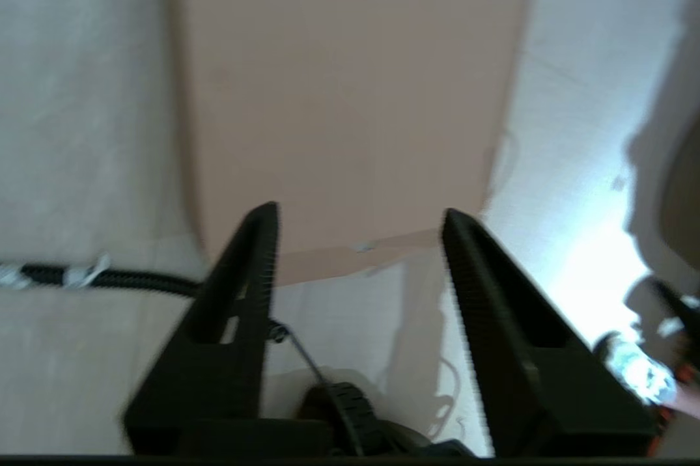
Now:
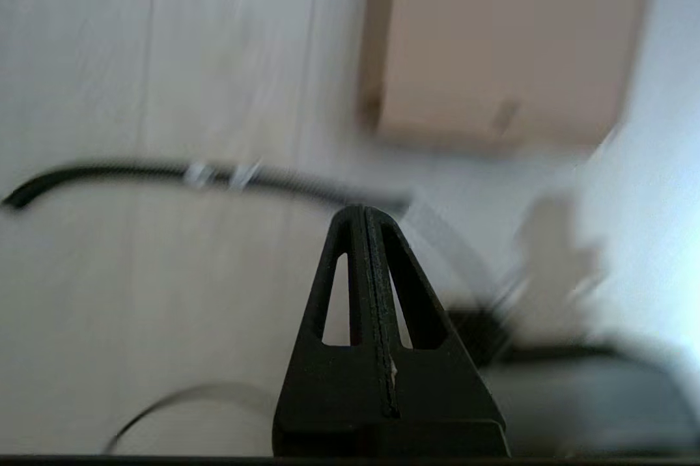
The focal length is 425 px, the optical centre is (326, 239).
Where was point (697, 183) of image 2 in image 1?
[544, 240]
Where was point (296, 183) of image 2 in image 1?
[147, 278]
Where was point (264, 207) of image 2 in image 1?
[106, 308]
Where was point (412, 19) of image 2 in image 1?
[295, 130]
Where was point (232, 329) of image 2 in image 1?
[72, 442]
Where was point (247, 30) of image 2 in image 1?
[65, 86]
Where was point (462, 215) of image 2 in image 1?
[338, 291]
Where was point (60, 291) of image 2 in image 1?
out of view
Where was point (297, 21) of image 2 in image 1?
[142, 76]
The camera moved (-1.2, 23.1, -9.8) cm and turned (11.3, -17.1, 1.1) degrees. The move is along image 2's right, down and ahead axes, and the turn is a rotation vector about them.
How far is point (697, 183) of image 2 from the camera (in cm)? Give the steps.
Match in image 1: (544, 240)
Lens distortion: small
Without the rotation = (544, 240) rotated by (-11.3, 17.1, -1.1) degrees = (749, 330)
Disparity in y = 330 − 183 = 147 px
Pixels from centre = 330 − 239 = 91 px
Depth = (focal length × move down − pixels from centre × move ahead) / disparity = (425 × 23.1 − 91 × (-9.8)) / 147 = (9817.5 − (-891.8)) / 147 = 10709.3 / 147 = 72.9 cm
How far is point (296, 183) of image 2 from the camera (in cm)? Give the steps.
Match in image 1: (147, 278)
Lens distortion: small
Without the rotation = (147, 278) rotated by (-11.3, 17.1, -1.1) degrees = (281, 362)
Disparity in y = 362 − 183 = 179 px
Pixels from centre = 362 − 239 = 123 px
Depth = (focal length × move down − pixels from centre × move ahead) / disparity = (425 × 23.1 − 123 × (-9.8)) / 179 = (9817.5 − (-1205.4)) / 179 = 11022.9 / 179 = 61.6 cm
